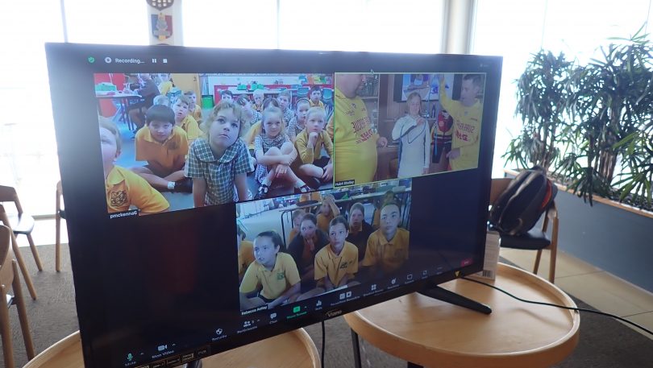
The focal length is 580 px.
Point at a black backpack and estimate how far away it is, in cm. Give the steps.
Pixel: (522, 202)
Edges: (497, 229), (546, 175)
Apparent size = √((546 - 497)² + (229 - 175)²) = 73 px
Actual size ≈ 33.4 cm
Depth = focal length · actual size / apparent size = 580 · 33.4 / 73 = 265.4 cm
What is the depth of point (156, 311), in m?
0.996
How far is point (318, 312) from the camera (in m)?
1.163
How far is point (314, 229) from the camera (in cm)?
111.4
